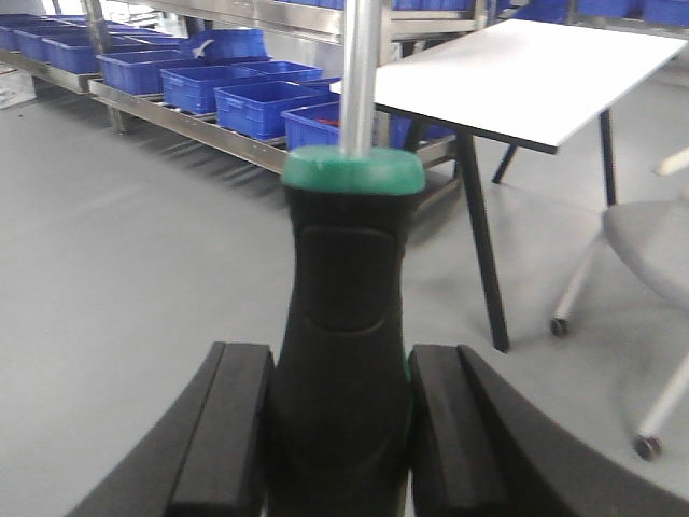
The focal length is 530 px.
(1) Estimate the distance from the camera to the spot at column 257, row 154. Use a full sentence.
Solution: The distance from the camera to the spot at column 257, row 154 is 2.19 m.
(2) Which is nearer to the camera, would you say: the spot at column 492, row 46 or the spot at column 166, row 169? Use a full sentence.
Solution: From the camera's viewpoint, the closer of the spot at column 492, row 46 and the spot at column 166, row 169 is the spot at column 492, row 46.
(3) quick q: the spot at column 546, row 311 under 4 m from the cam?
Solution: Yes
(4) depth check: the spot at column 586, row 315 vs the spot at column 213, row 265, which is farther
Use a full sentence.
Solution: As for the spot at column 586, row 315 and the spot at column 213, row 265, the farther away is the spot at column 213, row 265.
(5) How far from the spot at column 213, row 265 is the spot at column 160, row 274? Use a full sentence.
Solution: Measured in 3D, the distance from the spot at column 160, row 274 to the spot at column 213, row 265 is 0.20 m.
